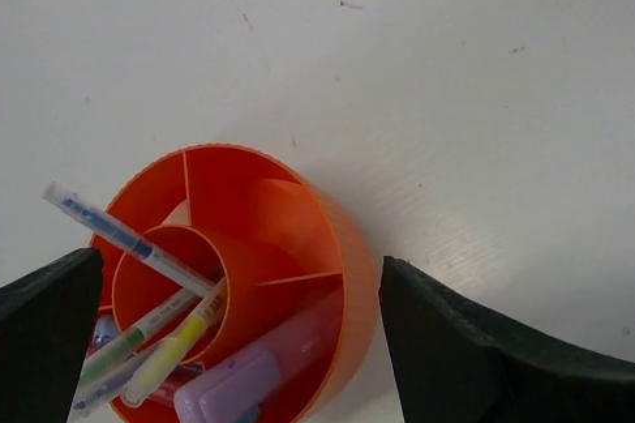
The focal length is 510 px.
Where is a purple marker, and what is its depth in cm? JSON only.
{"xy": [222, 393], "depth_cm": 21.5}
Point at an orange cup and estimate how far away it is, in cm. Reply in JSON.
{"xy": [262, 229], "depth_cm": 31.6}
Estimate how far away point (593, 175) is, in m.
0.266
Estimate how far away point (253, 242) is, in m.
0.272
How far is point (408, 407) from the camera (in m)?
0.120
